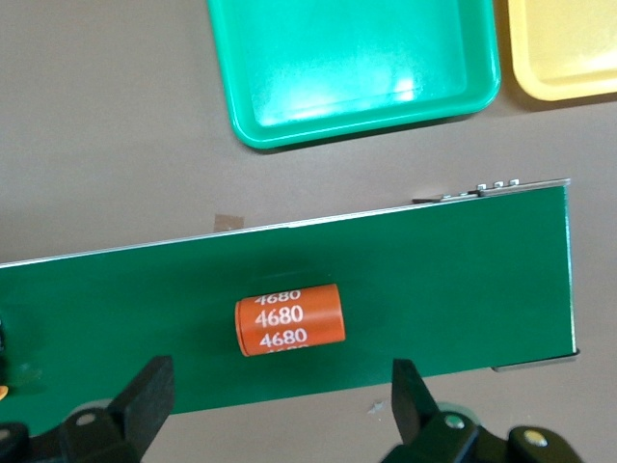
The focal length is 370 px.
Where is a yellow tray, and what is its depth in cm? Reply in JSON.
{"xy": [564, 39], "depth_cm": 35.9}
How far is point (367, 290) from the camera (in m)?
0.313
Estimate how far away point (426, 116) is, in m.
0.344
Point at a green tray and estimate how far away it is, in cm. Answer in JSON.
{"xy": [313, 69], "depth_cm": 35.9}
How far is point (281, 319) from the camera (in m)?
0.267
